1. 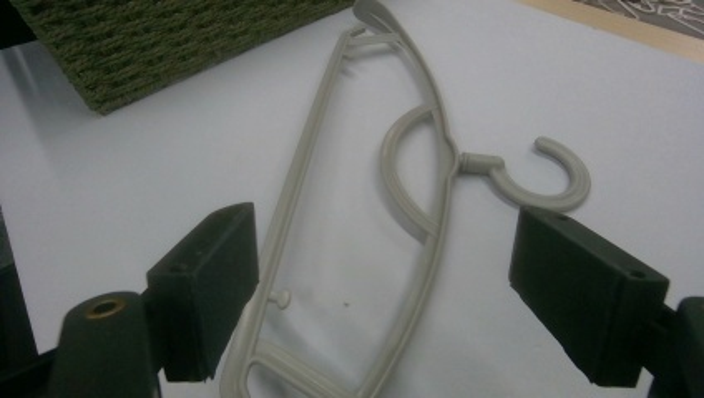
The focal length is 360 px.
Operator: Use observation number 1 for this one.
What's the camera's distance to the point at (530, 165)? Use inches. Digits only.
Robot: 9.6
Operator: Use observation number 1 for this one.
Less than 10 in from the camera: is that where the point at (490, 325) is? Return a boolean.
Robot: True
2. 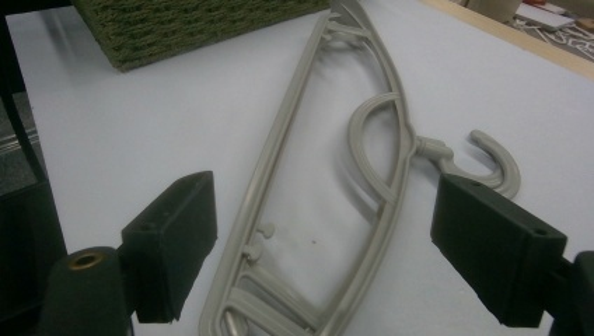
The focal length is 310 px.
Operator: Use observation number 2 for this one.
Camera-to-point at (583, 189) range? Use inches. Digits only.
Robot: 9.2
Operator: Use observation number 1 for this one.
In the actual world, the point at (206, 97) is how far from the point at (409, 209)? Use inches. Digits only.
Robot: 8.2
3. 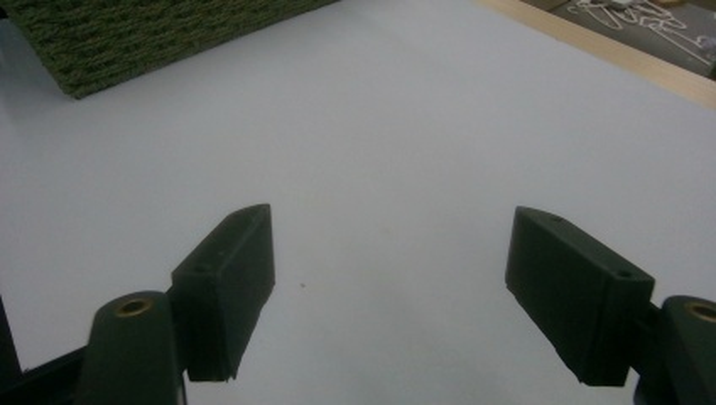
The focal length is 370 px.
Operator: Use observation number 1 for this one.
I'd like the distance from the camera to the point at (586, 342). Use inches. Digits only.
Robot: 2.9
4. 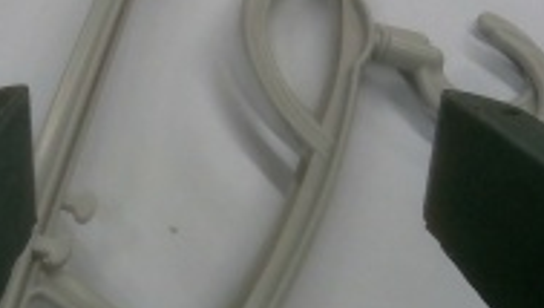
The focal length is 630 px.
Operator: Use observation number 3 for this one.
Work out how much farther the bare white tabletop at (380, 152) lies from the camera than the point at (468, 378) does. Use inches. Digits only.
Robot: 3.7
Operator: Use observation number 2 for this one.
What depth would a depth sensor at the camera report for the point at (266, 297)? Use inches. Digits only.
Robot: 6.8
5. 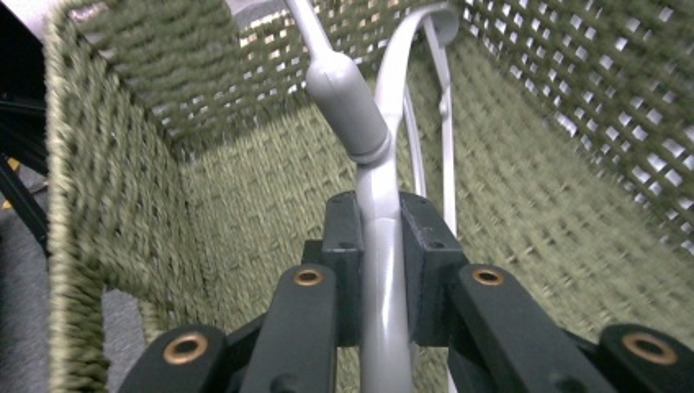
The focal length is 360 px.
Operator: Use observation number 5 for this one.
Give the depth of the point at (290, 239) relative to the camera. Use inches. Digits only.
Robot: 8.8
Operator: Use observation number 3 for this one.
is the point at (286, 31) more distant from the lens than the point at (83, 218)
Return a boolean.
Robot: True
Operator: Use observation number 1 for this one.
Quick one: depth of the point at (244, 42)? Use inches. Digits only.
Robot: 13.7
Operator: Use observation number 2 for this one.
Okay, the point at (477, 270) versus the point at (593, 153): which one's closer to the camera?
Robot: point at (477, 270)
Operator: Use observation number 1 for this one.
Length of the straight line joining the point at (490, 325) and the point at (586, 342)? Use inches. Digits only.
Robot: 4.4
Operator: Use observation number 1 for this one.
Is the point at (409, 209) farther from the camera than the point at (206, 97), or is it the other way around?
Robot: point at (206, 97)
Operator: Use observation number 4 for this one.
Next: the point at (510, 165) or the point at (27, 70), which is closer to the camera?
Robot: point at (510, 165)
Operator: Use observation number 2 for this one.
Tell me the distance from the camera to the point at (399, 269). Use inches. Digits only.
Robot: 7.5
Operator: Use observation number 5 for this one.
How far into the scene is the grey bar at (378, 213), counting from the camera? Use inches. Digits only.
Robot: 3.8
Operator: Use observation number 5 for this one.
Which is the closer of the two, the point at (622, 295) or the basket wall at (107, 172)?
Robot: basket wall at (107, 172)
